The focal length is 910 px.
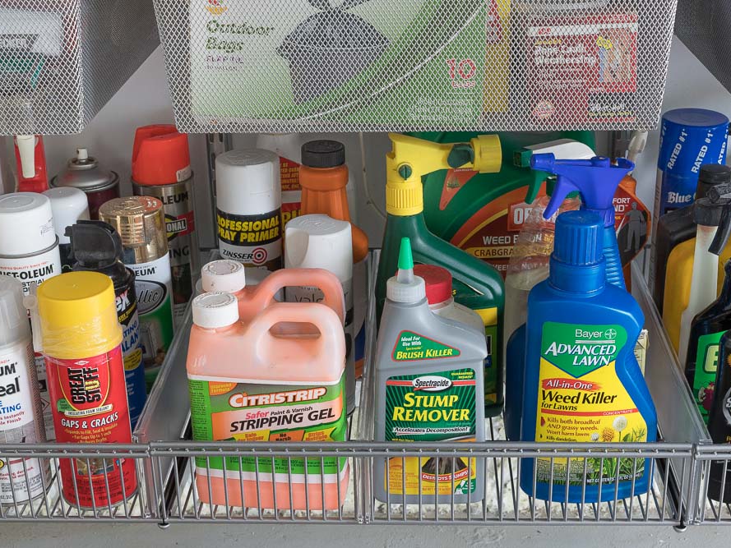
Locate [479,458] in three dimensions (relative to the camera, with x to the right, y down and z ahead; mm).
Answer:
(106, 171, 845)

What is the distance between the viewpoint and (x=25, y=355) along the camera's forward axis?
847 millimetres

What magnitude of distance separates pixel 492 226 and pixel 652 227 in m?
0.25

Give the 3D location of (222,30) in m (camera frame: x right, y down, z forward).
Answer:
(-0.13, -0.22, 0.83)

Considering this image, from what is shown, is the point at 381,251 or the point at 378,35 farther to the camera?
the point at 381,251

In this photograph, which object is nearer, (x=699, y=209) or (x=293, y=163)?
(x=699, y=209)

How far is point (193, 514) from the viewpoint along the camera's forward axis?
90 cm

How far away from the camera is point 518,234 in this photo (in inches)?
44.2

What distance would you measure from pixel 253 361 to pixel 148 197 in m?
0.28

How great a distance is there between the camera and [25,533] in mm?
964

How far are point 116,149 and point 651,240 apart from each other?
734 mm

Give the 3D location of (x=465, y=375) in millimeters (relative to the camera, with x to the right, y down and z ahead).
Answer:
(95, 96, 866)

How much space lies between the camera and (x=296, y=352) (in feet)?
2.78

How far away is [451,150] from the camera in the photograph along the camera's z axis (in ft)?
3.27

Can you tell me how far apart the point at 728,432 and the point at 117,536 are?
63cm

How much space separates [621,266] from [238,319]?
1.42 feet

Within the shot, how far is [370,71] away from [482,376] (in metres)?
0.31

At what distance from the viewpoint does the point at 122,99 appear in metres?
1.21

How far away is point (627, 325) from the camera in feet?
2.79

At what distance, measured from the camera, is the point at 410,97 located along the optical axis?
2.80ft

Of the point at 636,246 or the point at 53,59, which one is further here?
the point at 636,246
